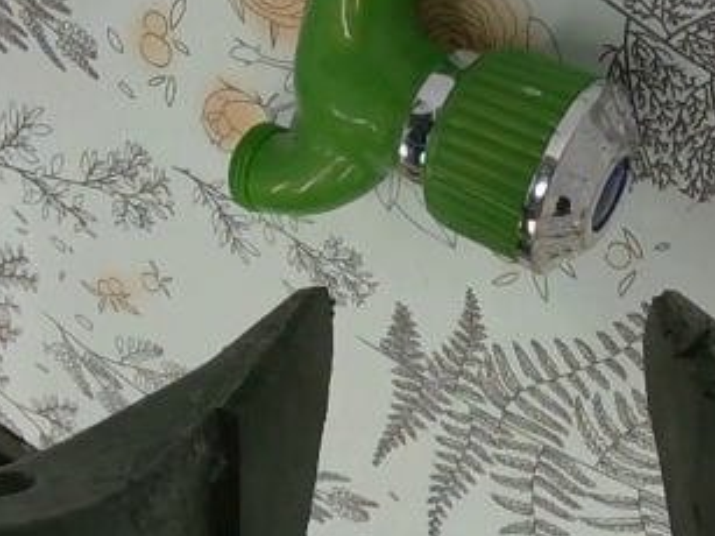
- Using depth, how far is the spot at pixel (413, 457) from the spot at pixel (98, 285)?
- about 0.100 m
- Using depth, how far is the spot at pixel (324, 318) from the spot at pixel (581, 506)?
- about 0.105 m
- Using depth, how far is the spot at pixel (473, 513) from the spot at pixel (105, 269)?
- about 0.119 m
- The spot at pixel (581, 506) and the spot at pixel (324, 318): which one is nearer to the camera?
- the spot at pixel (324, 318)
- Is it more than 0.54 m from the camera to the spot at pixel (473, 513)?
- no
